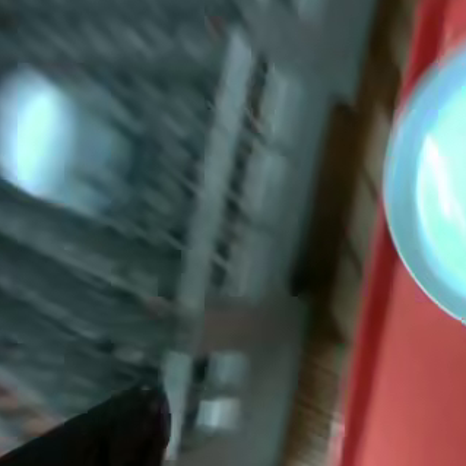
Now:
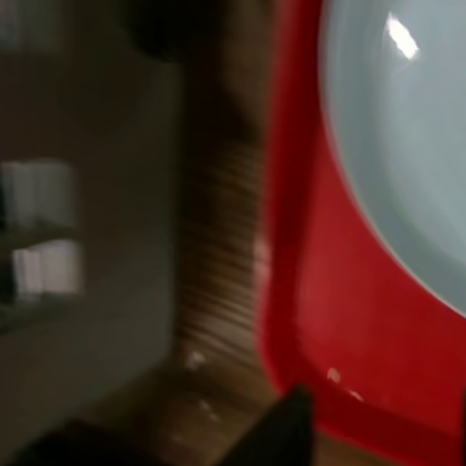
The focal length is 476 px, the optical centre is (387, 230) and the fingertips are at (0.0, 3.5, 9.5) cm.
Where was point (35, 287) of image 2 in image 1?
[210, 423]
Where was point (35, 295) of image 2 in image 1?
[211, 428]
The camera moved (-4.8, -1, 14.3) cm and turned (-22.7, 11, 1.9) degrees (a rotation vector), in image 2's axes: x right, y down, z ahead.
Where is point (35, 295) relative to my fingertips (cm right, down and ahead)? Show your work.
Match in image 1: (211, 428)
Lens distortion: small
Corrected for the turn = (211, 428) rotated by (22.7, -11, -1.9) degrees = (121, 244)
Shift in x = 121 - 35 = 86 px
Pixels from centre = 121 - 387 = -266 px
Depth = (focal length * move right - pixels from centre * move ahead) / shift = (476 * (-4.8) - (-266) * 14.3) / 86 = (-2284.8 - (-3803.8)) / 86 = 1519 / 86 = 17.7 cm
Right of the camera = (x - centre x) * depth / focal length = (35 - 387) * 17.7 / 476 = -13.1 cm
Down from the camera = (y - centre y) * depth / focal length = (295 - 230) * 17.7 / 476 = 2.4 cm
From the fingertips = (right, down, depth) - fingertips = (-13.1, 2.4, 17.7) - (0.0, 3.5, 9.5) = (-13.1, -1.1, 8.2) cm
Between the fingers? no
